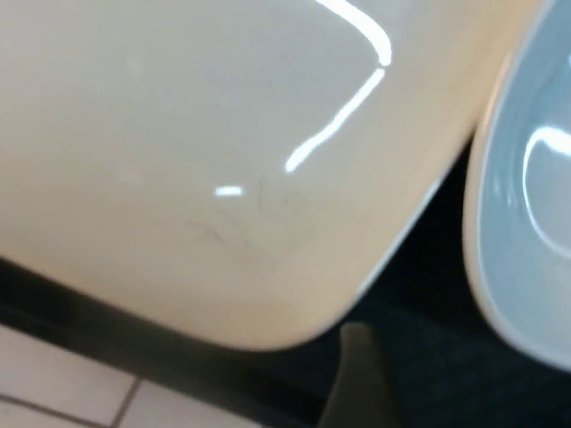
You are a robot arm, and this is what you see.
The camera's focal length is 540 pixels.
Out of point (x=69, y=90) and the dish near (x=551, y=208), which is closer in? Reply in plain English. In this photo, of point (x=69, y=90) and the dish near (x=551, y=208), the one closer to the camera is point (x=69, y=90).
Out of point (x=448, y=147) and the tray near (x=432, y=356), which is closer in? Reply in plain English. In this photo, of point (x=448, y=147) and the tray near (x=432, y=356), the one closer to the camera is point (x=448, y=147).
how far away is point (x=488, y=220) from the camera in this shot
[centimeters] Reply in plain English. Point (x=488, y=220) lies at roughly 16.8 centimeters from the camera.
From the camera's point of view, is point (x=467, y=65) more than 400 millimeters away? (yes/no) No
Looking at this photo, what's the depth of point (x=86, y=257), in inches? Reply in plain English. Along the camera's viewing axis, point (x=86, y=257) is 6.1 inches out.
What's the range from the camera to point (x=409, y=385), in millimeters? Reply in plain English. Looking through the camera, point (x=409, y=385) is about 192 millimeters away.
